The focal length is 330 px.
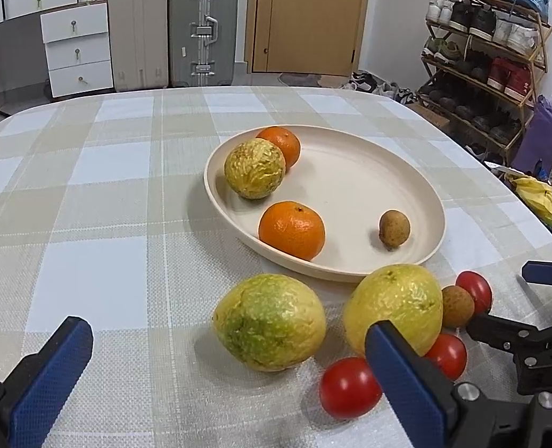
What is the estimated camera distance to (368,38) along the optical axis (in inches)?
118.85

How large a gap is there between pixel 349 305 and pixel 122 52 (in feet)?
6.836

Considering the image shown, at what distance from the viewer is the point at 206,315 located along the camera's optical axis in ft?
0.660

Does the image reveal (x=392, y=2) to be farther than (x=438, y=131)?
Yes

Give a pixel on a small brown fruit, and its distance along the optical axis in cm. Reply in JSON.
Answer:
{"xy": [394, 228], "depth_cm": 25.6}

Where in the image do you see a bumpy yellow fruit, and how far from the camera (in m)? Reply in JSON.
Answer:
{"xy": [253, 168], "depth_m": 0.265}

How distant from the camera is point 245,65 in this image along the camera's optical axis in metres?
2.942

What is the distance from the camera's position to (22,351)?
0.148 m

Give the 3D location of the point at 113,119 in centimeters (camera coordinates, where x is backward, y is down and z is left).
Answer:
(-41.0, -15.2, 22.9)

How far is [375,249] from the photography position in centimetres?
26.6

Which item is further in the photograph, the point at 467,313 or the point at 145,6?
the point at 145,6

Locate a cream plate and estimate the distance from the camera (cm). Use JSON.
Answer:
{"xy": [422, 194], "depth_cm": 31.2}

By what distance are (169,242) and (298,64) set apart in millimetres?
3303

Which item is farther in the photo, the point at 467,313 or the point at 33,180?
the point at 33,180

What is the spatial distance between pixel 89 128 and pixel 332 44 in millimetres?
3282

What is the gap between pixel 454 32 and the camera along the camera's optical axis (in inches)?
61.49

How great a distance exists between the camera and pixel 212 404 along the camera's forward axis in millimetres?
157

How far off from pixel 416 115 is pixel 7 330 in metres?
0.686

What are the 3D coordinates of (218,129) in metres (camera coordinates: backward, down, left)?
(-0.409, -0.124, 0.073)

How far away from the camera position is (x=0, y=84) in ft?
6.170

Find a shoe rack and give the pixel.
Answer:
(486,50)
